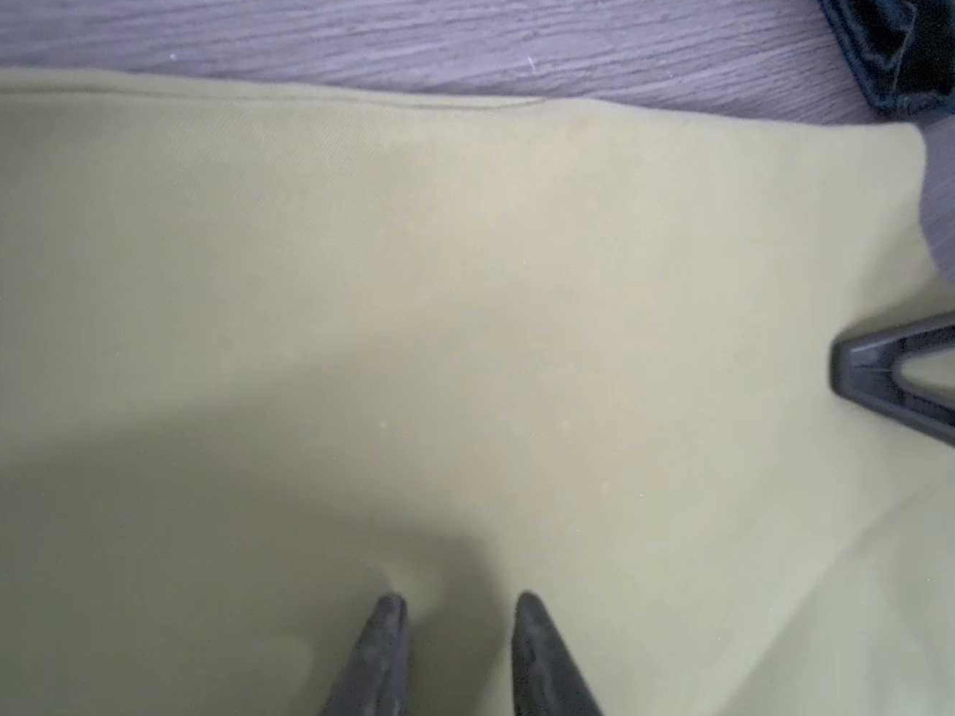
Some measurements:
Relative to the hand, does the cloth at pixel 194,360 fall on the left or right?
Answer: My answer: left.
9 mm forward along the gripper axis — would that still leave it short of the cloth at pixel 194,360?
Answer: yes
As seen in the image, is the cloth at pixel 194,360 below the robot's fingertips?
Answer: No.
